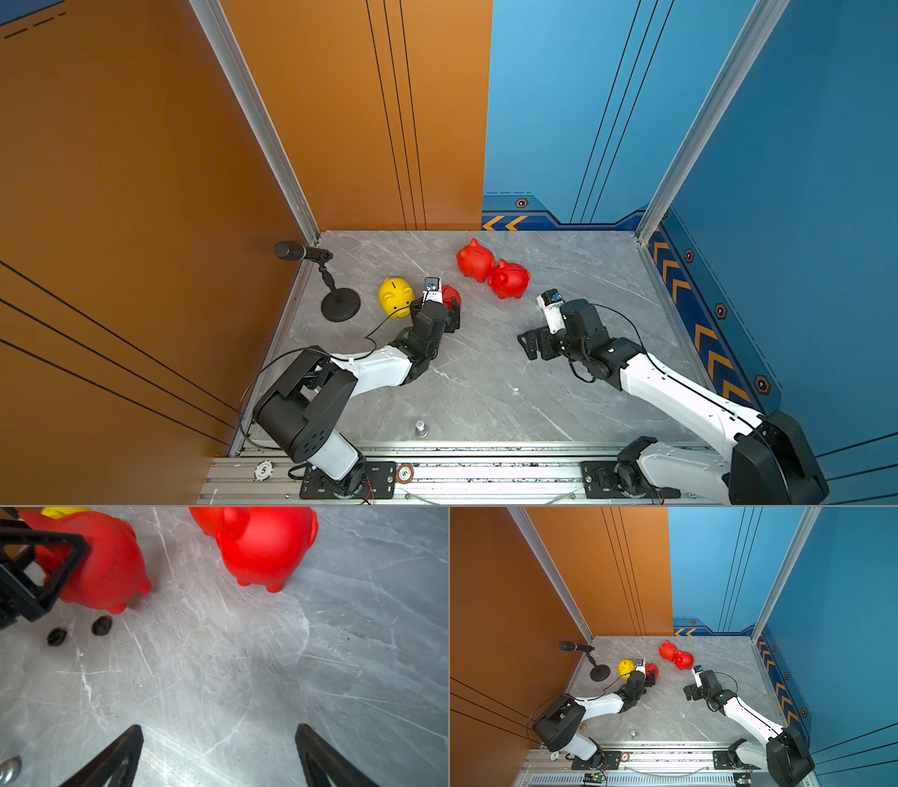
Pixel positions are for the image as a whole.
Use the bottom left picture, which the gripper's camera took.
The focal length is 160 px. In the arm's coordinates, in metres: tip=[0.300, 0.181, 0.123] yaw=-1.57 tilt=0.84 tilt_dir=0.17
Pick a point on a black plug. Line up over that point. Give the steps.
Black plug: pixel (102, 625)
Where the gripper would land: (236, 720)
Gap right in the picture ~ -0.233 m
Gap up in the picture ~ 0.140 m
Picture right, in the arm's axes = (cos(yaw), sin(yaw)) = (cos(-1.57), sin(-1.57)) = (0.001, -1.000)
Picture up, in the arm's axes = (-sin(yaw), cos(yaw)) = (1.000, 0.001)
Move = gap right * picture right + gap up * picture up = -0.233 * (0.001, -1.000) + 0.140 * (1.000, 0.001) = (0.140, 0.233) m
Target = tip + move = (0.300, 0.181) + (0.140, 0.233) = (0.440, 0.414) m
Length of the move = sqrt(0.140**2 + 0.233**2) = 0.272 m
Lined up to begin with (within 0.02 m)? 0.272 >= 0.02, so no
